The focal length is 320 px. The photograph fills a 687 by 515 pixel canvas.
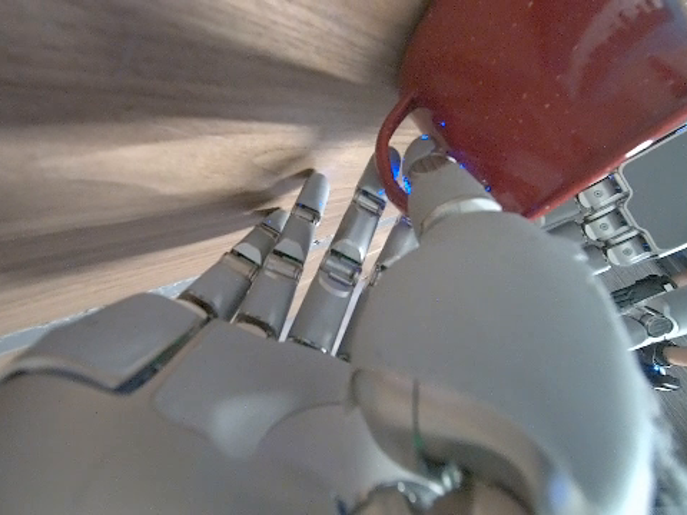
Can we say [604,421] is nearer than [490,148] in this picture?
Yes

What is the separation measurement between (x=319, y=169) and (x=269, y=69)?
7.0 centimetres

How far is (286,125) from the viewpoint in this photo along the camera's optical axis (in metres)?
0.123

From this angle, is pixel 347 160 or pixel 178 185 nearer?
pixel 178 185

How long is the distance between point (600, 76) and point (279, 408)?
0.123 meters

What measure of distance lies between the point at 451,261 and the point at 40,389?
7.7 centimetres

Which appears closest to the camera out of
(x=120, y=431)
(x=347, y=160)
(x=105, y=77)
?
(x=120, y=431)

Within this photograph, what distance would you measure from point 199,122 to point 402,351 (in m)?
0.086

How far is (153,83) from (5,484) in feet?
0.261

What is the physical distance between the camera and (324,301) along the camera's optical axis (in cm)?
10.9

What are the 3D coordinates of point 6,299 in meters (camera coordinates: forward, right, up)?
(0.105, -0.120, -0.014)

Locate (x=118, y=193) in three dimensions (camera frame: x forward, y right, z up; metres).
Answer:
(0.098, -0.073, 0.019)

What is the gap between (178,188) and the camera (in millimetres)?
113

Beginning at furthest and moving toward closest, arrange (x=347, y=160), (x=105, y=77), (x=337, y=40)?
(x=347, y=160) > (x=337, y=40) > (x=105, y=77)

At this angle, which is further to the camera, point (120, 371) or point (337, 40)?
point (337, 40)

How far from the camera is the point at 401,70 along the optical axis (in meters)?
0.127

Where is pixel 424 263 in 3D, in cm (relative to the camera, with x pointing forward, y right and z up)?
(6.7, 1.6, -0.1)

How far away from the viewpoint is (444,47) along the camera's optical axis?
4.40 inches

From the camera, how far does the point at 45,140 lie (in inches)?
2.85

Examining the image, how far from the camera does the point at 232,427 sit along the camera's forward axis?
54 mm

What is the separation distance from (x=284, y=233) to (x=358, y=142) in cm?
6.9

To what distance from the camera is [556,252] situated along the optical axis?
0.066m

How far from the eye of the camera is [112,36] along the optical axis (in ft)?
0.214
